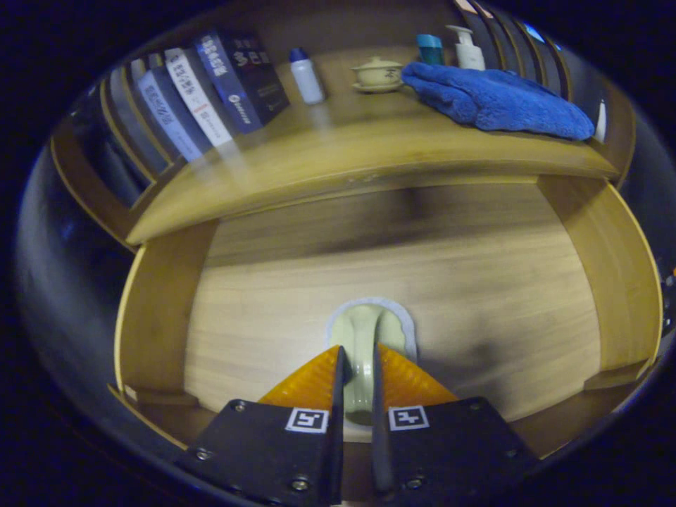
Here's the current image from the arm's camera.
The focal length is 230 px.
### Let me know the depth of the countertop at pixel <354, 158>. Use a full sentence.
The photo places the countertop at pixel <354, 158> at a depth of 14.2 cm.

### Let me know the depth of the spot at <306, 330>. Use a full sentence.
The photo places the spot at <306, 330> at a depth of 20.8 cm.

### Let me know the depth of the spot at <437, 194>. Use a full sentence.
The photo places the spot at <437, 194> at a depth of 26.3 cm.

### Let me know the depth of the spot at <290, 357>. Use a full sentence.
The photo places the spot at <290, 357> at a depth of 19.5 cm.

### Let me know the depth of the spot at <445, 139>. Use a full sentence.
The photo places the spot at <445, 139> at a depth of 13.6 cm.

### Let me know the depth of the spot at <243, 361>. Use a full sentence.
The photo places the spot at <243, 361> at a depth of 20.0 cm.

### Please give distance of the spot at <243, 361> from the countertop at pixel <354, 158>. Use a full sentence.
A straight line from the spot at <243, 361> to the countertop at pixel <354, 158> would be 23.4 cm long.

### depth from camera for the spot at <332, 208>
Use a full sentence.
In this image, the depth of the spot at <332, 208> is roughly 29.1 cm.

